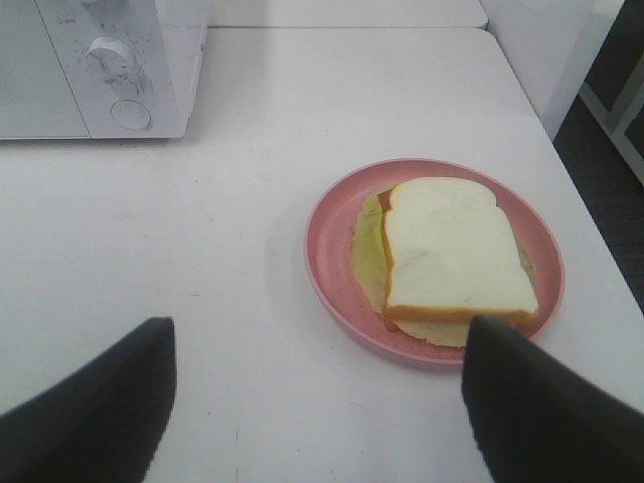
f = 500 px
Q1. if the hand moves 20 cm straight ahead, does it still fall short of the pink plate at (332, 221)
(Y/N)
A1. Y

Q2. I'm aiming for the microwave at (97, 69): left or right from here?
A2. left

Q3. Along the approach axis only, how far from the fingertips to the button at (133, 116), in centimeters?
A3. 39 cm

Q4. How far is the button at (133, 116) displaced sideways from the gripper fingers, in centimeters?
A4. 17 cm to the left

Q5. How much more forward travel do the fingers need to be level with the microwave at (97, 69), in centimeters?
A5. 35 cm

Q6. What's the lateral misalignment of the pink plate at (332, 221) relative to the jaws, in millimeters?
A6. 16 mm to the right

